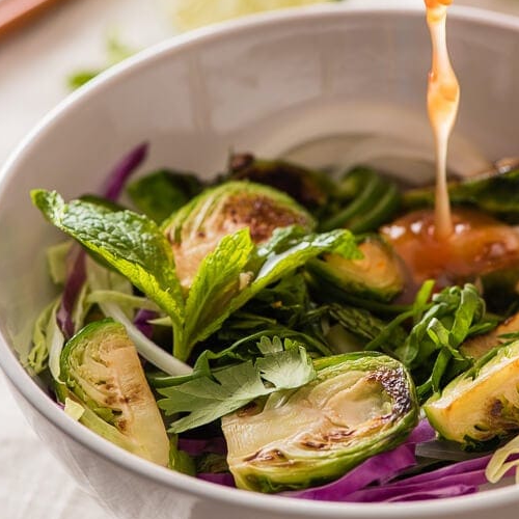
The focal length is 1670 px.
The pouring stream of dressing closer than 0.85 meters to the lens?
Yes.
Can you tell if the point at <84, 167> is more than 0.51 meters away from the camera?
No.
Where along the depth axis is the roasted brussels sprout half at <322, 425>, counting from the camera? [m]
0.296 meters.
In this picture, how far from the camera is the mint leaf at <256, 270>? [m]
0.327 meters.
